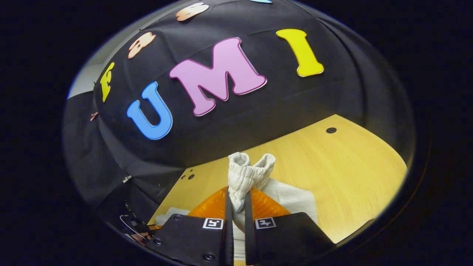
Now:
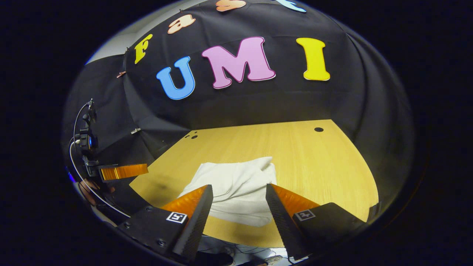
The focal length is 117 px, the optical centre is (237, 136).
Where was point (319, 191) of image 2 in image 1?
[366, 201]
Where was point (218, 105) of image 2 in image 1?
[207, 134]
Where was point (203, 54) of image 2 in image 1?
[171, 74]
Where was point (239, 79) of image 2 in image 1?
[224, 96]
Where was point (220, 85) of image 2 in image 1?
[202, 111]
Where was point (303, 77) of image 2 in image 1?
[297, 74]
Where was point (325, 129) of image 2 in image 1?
[337, 127]
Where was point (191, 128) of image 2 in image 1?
[185, 166]
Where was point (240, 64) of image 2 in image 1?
[219, 77]
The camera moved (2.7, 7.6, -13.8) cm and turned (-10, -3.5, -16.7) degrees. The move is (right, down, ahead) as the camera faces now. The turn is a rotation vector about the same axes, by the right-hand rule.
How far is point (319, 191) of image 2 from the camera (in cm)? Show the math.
Match in image 1: (366, 201)
Lens distortion: too large to triangulate
Estimated depth ≈ 23.6 cm
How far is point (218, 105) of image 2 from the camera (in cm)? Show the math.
Match in image 1: (207, 134)
Lens distortion: too large to triangulate
Estimated depth ≈ 72.2 cm
